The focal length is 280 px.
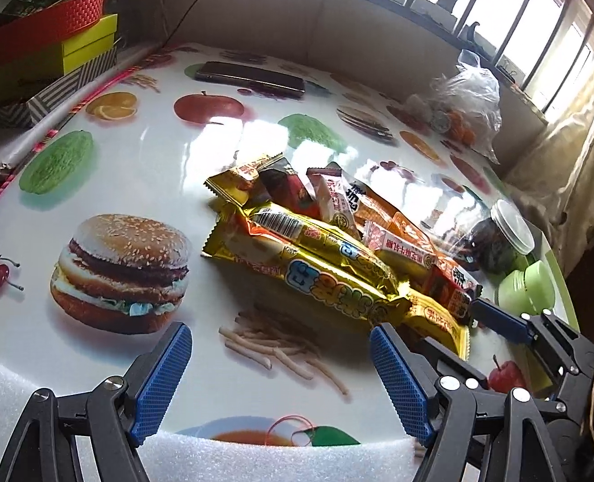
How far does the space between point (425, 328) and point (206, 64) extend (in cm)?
44.6

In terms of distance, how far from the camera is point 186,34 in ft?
1.40

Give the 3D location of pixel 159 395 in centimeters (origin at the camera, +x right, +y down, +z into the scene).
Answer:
(-4.4, 5.0, 7.2)

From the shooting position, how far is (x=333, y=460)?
0.373 feet

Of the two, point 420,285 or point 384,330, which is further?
point 420,285

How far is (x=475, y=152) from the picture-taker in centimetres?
52.7

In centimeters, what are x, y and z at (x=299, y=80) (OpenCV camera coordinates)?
(0.8, -25.7, 39.2)

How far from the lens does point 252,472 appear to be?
0.10m

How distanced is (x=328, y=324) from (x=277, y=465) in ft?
0.30

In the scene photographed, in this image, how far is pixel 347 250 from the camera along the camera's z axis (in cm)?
17.7

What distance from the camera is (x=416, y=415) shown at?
6.5 cm

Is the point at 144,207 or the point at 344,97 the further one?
the point at 344,97

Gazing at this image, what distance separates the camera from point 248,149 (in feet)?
0.82

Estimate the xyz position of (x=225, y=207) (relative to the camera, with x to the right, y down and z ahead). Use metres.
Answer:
(-0.045, -0.022, 0.172)

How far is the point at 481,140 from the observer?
46.6 cm

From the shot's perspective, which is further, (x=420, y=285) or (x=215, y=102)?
(x=215, y=102)

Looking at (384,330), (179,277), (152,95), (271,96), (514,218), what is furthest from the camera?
(271,96)

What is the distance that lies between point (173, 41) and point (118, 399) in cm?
62.7

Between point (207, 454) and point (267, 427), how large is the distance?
0.116 feet

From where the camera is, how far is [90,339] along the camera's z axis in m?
0.12

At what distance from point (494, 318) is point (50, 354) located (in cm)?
29.3

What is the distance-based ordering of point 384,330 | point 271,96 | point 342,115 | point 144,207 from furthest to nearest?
point 342,115, point 271,96, point 144,207, point 384,330
